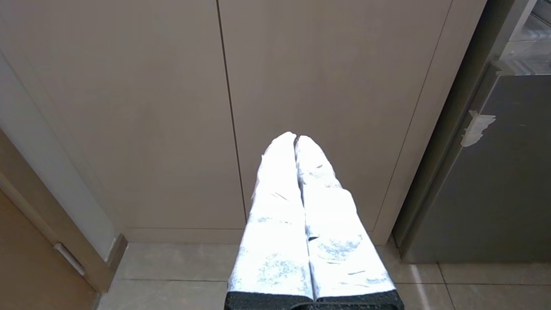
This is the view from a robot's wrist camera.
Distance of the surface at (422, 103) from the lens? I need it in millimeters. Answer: Roughly 802 mm.
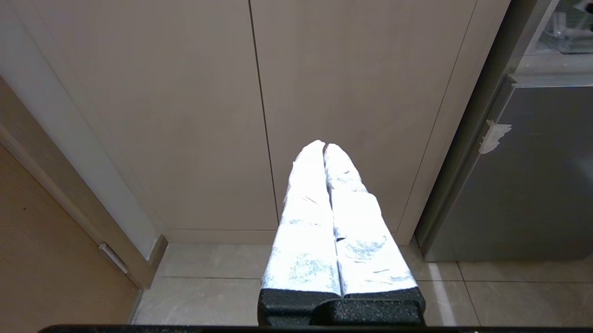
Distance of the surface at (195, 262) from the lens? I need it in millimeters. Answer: Roughly 1221 mm.
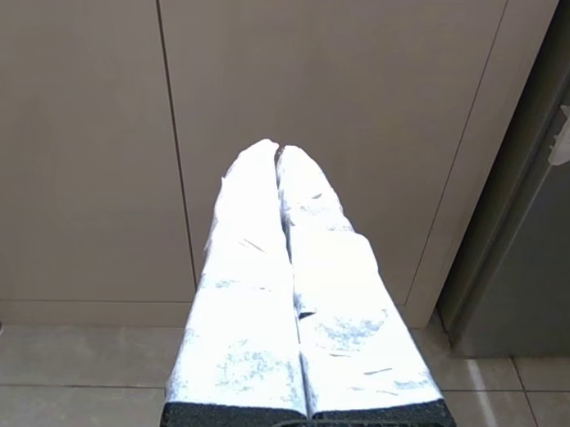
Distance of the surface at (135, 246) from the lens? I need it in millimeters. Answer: Roughly 1046 mm.
